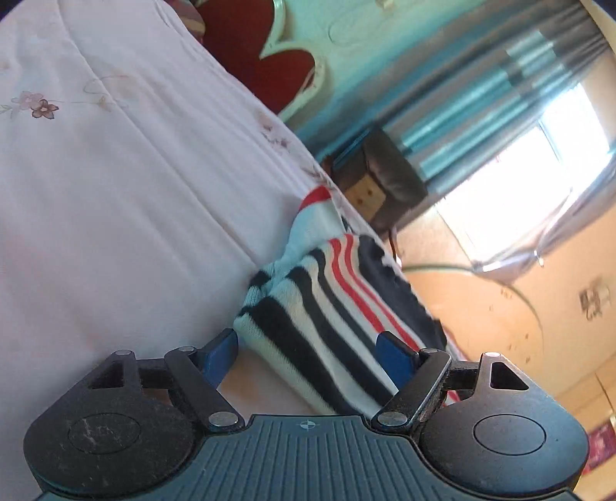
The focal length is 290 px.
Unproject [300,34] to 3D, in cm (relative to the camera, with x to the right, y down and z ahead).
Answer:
(-5.3, -129.4, 123.2)

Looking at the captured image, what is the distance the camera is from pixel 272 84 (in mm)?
1345

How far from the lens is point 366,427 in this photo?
0.062 m

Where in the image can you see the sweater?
(327, 309)

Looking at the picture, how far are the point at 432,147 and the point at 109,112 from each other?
149.4cm

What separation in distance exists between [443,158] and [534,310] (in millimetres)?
1292

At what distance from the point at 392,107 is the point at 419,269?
97.7 cm

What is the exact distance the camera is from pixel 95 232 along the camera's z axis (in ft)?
0.378

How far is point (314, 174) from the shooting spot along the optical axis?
1.315ft

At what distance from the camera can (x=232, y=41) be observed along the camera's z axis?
1.235m

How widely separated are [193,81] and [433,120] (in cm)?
138.5

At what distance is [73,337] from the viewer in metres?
0.085

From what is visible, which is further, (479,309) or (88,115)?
(479,309)

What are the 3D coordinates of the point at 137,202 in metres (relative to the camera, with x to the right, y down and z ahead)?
(-0.100, -0.038, 0.145)

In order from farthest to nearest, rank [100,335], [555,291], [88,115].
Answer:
[555,291], [88,115], [100,335]

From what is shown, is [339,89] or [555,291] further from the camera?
[555,291]

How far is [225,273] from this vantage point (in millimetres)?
174

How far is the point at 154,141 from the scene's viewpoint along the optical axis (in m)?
0.180
